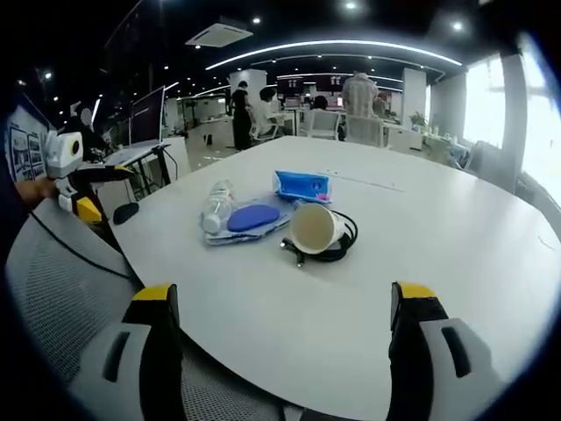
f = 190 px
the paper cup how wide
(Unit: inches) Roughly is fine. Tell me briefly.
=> Looks like 3 inches.
